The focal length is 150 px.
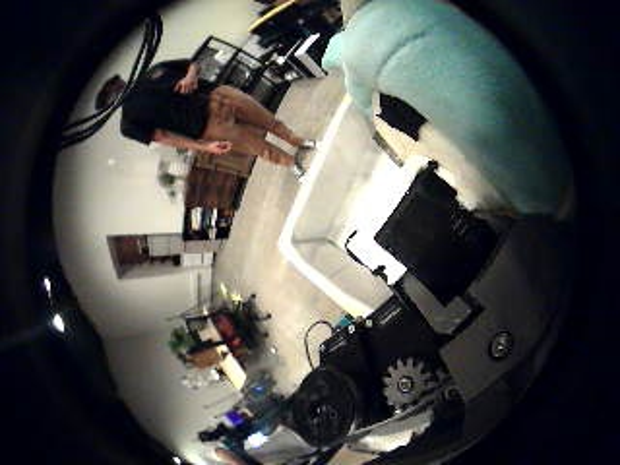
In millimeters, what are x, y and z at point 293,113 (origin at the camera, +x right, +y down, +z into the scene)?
(-183, -1463, 1539)

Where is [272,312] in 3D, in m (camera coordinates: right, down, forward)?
(-0.467, 1.104, 1.714)

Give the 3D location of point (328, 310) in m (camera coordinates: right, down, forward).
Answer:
(0.192, 0.777, 1.255)

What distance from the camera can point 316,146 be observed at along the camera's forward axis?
4.301ft

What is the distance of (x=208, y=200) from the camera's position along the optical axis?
1739 millimetres

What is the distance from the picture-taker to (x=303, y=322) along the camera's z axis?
1423mm

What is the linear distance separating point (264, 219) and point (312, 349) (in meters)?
1.659

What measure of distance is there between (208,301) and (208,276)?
0.749m

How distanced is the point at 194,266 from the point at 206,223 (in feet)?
3.803

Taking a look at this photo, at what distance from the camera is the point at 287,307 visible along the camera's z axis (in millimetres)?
1556

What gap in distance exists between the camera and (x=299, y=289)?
4.784ft

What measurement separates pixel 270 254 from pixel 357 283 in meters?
1.578

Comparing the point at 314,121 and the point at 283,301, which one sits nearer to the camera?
the point at 314,121

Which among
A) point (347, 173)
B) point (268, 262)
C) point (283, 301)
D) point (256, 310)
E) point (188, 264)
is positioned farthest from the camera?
point (188, 264)

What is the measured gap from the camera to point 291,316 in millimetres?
1522

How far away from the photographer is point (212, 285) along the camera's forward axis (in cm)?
291.8

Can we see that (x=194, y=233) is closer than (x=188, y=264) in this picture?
Yes

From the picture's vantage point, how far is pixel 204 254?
249.5 centimetres

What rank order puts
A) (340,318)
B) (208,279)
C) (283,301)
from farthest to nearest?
(208,279) → (283,301) → (340,318)

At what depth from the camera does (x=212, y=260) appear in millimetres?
2732

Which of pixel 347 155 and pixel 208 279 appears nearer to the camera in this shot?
pixel 347 155

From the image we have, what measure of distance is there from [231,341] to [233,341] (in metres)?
0.029

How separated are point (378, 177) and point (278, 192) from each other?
1448 mm
